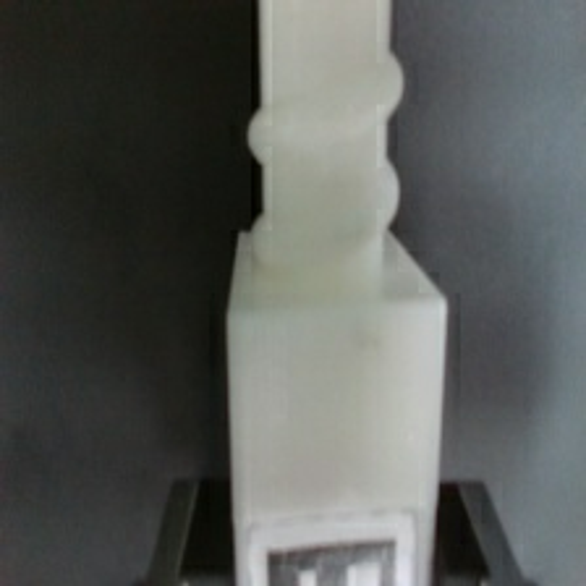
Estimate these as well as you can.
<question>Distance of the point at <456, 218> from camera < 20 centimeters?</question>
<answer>Yes</answer>
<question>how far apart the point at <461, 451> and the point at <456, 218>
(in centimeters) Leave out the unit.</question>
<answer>3</answer>
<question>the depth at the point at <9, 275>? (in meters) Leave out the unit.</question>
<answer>0.08</answer>
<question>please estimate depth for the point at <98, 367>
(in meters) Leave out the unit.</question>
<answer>0.09</answer>
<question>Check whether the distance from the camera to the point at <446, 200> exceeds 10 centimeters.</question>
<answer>No</answer>
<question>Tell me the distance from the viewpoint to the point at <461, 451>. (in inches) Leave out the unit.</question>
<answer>4</answer>
